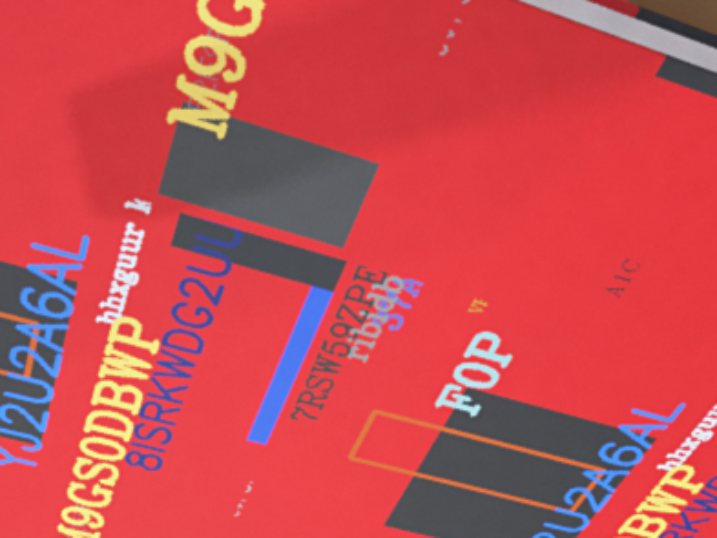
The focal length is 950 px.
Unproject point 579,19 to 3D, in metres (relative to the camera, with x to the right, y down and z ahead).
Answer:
(0.028, -0.031, 0.117)

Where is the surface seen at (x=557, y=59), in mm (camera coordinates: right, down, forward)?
(24, -25, 114)

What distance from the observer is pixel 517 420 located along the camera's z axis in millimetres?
153

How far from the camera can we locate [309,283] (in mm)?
136

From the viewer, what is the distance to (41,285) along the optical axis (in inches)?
5.41

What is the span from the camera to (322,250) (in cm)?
13.3

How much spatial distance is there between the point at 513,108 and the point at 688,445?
0.072 meters

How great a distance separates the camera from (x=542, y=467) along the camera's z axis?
0.160m

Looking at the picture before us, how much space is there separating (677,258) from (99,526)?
11.1 centimetres

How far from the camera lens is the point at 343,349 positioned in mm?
144

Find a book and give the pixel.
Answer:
(329, 254)

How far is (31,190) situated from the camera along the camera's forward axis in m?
0.127

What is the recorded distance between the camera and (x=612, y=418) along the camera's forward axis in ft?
0.500
